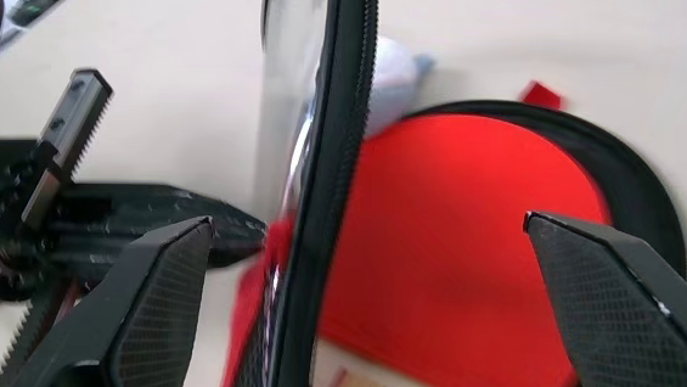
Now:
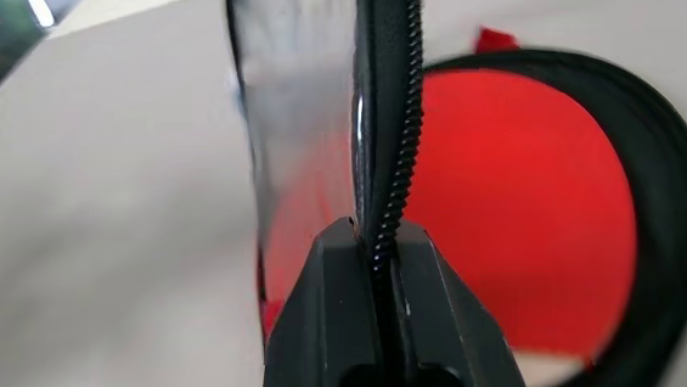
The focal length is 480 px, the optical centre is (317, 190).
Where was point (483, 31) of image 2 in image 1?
[535, 86]
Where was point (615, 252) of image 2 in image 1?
hidden
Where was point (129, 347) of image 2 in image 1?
hidden
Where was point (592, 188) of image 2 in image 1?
hidden
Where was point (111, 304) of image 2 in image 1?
hidden
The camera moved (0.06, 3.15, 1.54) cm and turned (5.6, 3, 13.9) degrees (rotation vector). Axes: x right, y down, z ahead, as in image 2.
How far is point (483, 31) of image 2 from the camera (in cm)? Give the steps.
Same point in image 1: (535, 86)
Lens distortion: small
Without the rotation = (535, 86) rotated by (-5.6, -3, -13.9) degrees = (477, 91)
Shift in y = 91 - 31 = 60 px
Pixels from centre = 91 - 190 = -99 px
Depth = (focal length * move down - pixels from centre * move ahead) / shift = (480 * 3.15 - (-99) * 1.54) / 60 = (1512 - (-152.46)) / 60 = 1664.46 / 60 = 27.7 cm
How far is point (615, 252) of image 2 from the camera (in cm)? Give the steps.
Same point in image 1: hidden, so can't triangulate
Estimated depth ~ 17.5 cm
